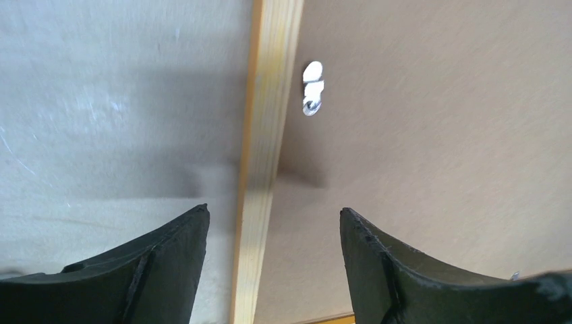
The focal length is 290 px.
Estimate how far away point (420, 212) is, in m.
0.217
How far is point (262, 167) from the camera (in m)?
0.141
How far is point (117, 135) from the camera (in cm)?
12.7
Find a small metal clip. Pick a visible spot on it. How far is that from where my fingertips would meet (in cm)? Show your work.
Where the fingertips would meet: pixel (274, 212), depth: about 14.8 cm
Small metal clip: pixel (312, 72), depth: about 13.1 cm
Ahead = object depth - fingertip depth = 13.1 - 14.8 = -1.7 cm
Right of the fingertips: about 1.8 cm
Down from the fingertips: about -6.6 cm
Distance = sqrt(ahead^2 + right^2 + down^2) = sqrt((-1.7)^2 + 1.8^2 + (-6.6)^2) = 7.0 cm
